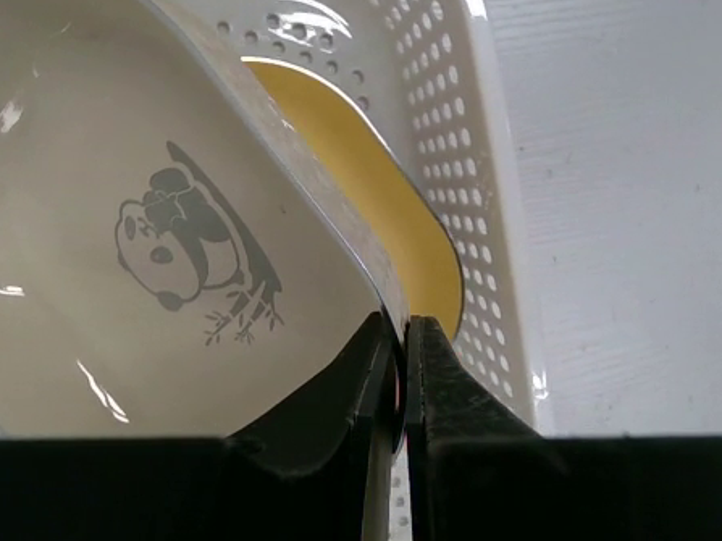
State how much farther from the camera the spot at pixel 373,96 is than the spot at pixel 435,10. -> 2.7 in
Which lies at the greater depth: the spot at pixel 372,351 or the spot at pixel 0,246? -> The spot at pixel 0,246
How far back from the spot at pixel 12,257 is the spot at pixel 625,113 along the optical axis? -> 4.7 in
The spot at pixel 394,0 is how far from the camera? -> 8.9 in
